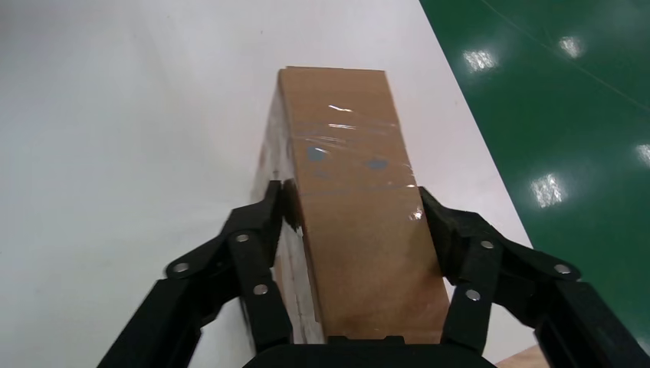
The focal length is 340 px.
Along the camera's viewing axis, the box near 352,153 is 14 centimeters out.
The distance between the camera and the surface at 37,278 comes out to 30 centimeters.
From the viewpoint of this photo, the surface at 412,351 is 7 centimeters away.
